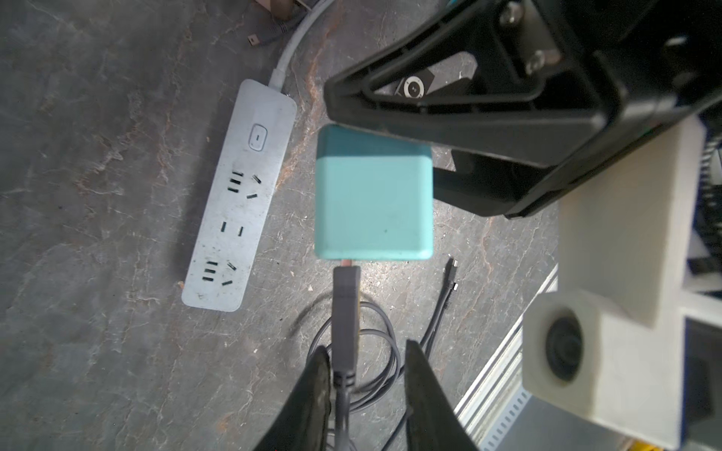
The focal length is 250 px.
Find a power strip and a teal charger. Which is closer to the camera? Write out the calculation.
Power strip: at (238, 194), depth ~ 20.0 cm
Teal charger: at (373, 206), depth ~ 8.5 cm
Comparison: 8.5 < 20.0
Closer: teal charger
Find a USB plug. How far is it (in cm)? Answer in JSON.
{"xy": [346, 308], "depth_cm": 8.8}
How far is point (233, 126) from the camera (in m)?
0.193
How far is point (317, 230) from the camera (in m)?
0.086
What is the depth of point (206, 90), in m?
0.206
